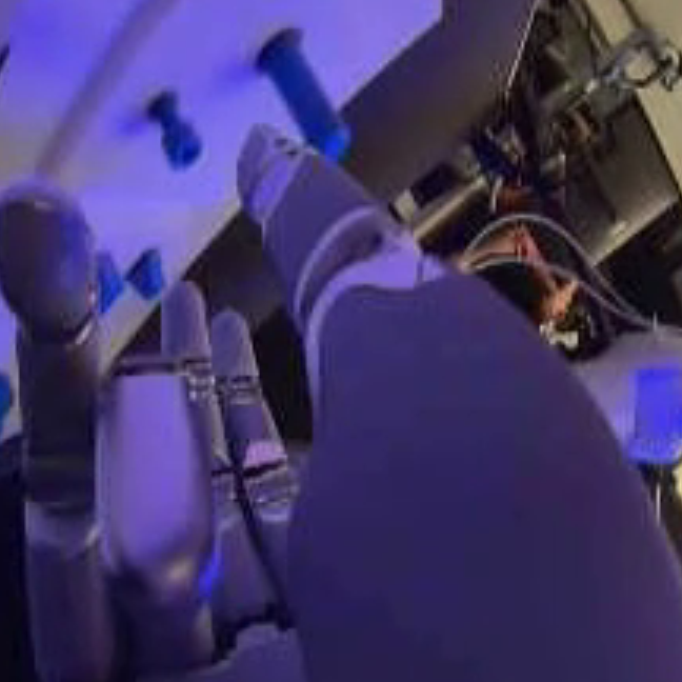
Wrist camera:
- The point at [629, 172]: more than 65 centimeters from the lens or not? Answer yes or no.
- yes
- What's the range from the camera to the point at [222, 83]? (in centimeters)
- 15.3 centimeters
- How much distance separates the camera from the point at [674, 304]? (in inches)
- 90.2 inches
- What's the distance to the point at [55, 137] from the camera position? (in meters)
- 0.114 meters
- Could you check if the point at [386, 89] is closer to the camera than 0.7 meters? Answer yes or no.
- yes
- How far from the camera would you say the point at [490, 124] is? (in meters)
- 0.619 meters
